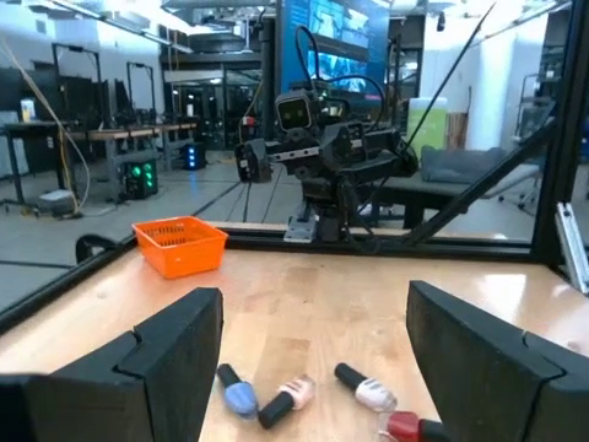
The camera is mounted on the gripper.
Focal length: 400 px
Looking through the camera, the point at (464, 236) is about 0.759 meters away.
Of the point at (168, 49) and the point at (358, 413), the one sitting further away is the point at (168, 49).
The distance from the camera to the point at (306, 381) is 0.352 meters.
